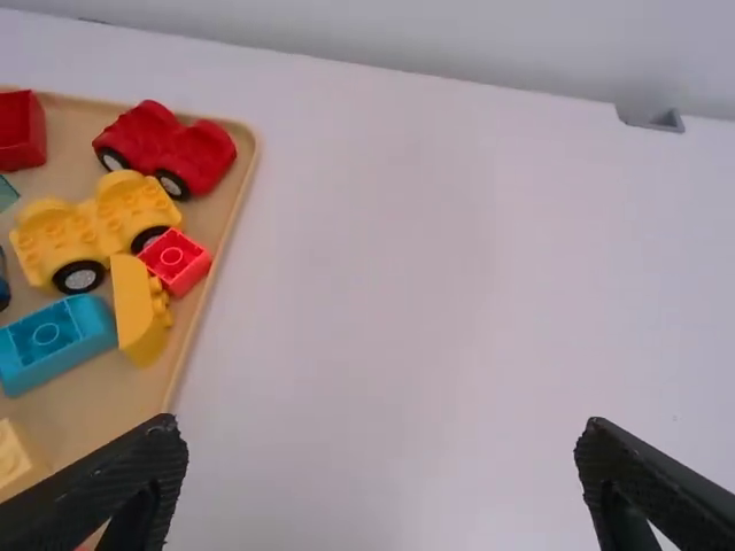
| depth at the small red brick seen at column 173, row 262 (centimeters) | 28.9 |
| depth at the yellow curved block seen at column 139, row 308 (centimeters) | 25.2 |
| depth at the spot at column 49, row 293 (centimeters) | 27.8 |
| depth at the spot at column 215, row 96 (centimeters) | 40.0 |
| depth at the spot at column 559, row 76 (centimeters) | 46.0 |
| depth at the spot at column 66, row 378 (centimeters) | 25.8 |
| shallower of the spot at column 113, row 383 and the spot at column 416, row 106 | spot at column 113, row 383 |
